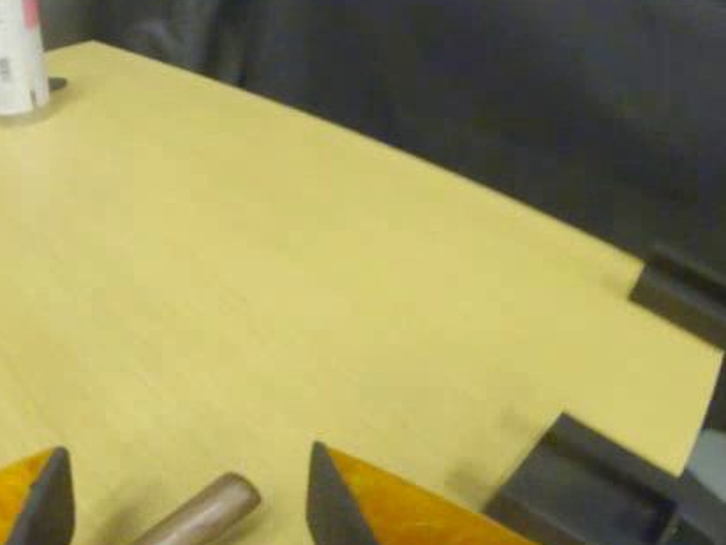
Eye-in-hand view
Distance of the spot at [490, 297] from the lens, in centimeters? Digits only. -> 28.5
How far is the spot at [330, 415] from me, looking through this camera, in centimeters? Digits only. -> 22.0
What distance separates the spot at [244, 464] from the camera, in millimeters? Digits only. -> 198
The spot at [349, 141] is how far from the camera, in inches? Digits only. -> 17.0
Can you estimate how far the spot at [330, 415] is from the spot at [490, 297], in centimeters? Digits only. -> 11.1
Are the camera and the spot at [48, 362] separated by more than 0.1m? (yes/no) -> Yes.
